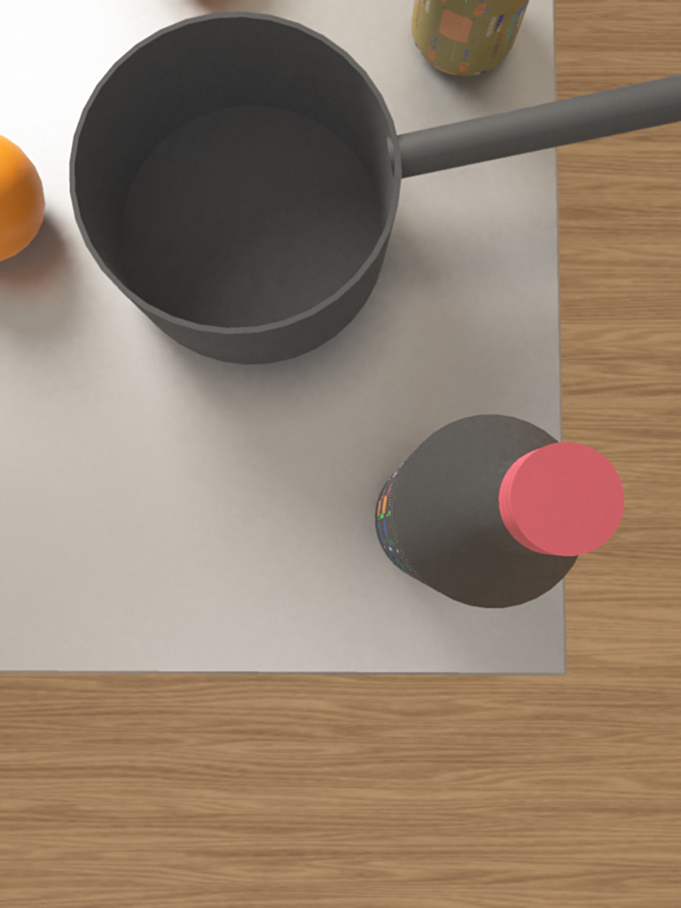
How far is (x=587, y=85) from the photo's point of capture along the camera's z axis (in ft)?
3.914

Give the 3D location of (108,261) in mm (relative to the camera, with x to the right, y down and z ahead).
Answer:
(-126, -104, 484)

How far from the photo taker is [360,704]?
44.06 inches

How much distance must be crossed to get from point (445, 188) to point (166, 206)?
0.172m

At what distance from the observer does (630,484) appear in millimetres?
1145

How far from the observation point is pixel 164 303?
542 millimetres

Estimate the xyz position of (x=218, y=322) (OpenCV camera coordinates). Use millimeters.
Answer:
(-74, -80, 541)

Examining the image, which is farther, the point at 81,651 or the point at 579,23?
the point at 579,23

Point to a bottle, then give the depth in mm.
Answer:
(497, 510), 259 mm

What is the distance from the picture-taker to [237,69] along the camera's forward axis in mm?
512

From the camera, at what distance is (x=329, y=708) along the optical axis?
1119 millimetres

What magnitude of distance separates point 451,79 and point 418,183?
0.233 ft

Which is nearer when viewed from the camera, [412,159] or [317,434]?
[412,159]

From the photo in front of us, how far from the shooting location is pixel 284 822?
1.106m

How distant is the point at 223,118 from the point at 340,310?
164 millimetres

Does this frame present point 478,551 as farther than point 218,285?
No

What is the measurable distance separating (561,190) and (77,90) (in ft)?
2.561

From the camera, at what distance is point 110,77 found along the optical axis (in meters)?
0.461
